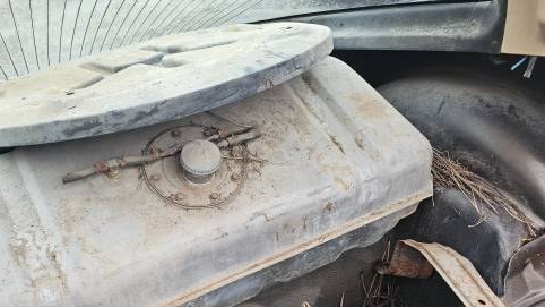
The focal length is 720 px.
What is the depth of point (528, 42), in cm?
113.5
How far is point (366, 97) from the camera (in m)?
1.26
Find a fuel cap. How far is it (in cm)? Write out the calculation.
Position in the image: (200, 160)
Opposite edges: (193, 182), (207, 141)
Size in pixels = sqrt((207 - 193)**2 + (182 - 141)**2) = 43 px
Real size ~ 6.8 cm
Distance = focal length * real size / size in pixels = 720 * 6.8 / 43 = 113.9 cm
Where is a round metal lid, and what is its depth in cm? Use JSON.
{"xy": [143, 84], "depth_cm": 102.9}
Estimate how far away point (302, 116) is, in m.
1.22
